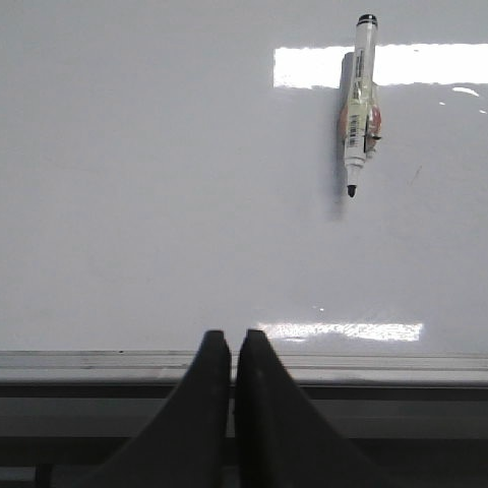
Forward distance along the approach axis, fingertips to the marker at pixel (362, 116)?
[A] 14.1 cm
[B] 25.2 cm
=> B
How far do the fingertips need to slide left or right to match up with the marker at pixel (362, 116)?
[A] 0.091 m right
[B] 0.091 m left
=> A
